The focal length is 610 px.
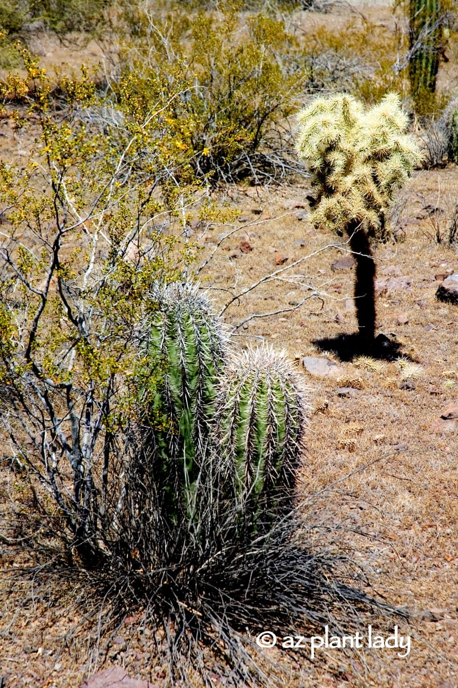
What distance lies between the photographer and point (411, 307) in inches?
265

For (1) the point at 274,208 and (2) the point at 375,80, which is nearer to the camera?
(1) the point at 274,208

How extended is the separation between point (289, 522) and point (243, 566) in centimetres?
33

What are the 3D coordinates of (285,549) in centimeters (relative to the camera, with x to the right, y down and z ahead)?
(28, 104, 307)

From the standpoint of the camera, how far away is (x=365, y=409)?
5.10m

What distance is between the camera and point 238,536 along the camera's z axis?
314 centimetres

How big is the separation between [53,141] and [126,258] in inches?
160

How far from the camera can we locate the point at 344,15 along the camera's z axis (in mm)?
19094

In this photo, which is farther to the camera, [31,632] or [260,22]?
[260,22]

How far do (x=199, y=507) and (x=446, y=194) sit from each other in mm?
7516

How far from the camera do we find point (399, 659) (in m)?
2.91

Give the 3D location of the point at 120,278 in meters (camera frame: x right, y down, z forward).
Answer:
(-0.57, -0.34, 3.20)

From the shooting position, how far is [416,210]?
8789 millimetres

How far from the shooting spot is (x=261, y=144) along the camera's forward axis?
10.7m

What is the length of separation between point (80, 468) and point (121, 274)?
1.07 m

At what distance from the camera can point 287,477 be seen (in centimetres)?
349

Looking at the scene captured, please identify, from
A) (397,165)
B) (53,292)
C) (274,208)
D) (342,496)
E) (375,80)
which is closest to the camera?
(342,496)

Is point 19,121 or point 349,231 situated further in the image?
point 349,231

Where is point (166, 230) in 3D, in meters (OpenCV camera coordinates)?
(-0.81, -1.46, 7.88)

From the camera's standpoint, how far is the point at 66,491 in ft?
11.1

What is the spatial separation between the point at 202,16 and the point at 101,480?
9.80 m

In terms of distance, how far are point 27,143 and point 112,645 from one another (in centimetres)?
1020

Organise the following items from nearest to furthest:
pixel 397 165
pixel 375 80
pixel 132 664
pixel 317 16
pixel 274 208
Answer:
pixel 132 664 < pixel 397 165 < pixel 274 208 < pixel 375 80 < pixel 317 16
